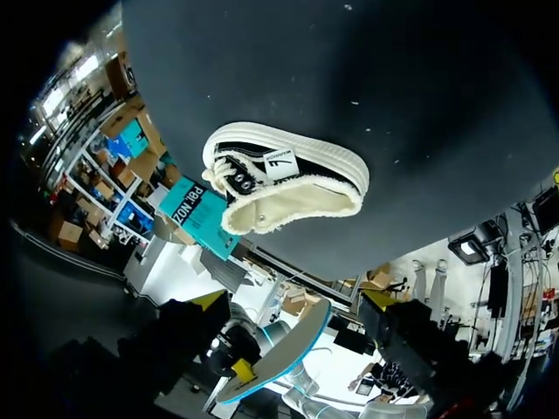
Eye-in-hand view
spatial distance the surface at (302,277) to the surface at (146,304) ... 3.90 m
nearer of the surface at (302,277) and the surface at (356,267) ... The surface at (356,267)
farther object (the surface at (406,138) | the surface at (146,304)) ... The surface at (146,304)
